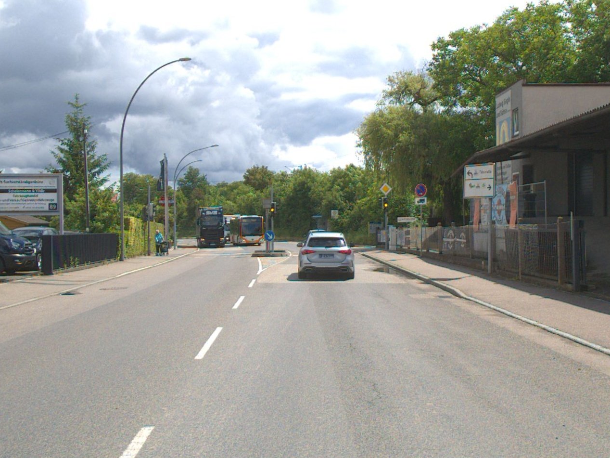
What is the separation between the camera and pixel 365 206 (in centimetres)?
7869

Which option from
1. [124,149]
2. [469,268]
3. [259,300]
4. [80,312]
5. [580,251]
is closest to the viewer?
[80,312]

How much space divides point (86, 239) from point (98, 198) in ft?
26.6

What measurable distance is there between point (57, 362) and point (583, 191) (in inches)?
1046

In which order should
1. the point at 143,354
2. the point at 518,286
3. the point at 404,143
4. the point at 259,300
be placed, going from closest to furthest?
the point at 143,354 < the point at 259,300 < the point at 518,286 < the point at 404,143

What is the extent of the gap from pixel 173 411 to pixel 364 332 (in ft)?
19.1

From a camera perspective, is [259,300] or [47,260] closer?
[259,300]

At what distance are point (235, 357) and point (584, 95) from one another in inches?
1321

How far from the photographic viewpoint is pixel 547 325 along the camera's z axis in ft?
41.6

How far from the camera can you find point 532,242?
805 inches

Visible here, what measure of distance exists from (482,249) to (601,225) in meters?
3.90

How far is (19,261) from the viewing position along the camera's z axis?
27369mm

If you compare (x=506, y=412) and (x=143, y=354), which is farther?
(x=143, y=354)

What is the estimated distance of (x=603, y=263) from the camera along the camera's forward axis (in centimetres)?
2089

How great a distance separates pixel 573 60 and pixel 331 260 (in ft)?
112

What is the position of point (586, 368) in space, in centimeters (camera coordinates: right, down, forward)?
(328, 155, 895)

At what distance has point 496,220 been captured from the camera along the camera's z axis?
91.7ft

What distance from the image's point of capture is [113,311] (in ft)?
52.0

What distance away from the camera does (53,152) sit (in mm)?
46505

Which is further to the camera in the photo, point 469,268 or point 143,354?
point 469,268

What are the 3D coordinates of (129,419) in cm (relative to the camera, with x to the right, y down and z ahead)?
(-145, 149, 643)

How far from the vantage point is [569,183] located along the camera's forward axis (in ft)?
106

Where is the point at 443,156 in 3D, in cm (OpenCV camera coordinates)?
(962, -479, 5365)
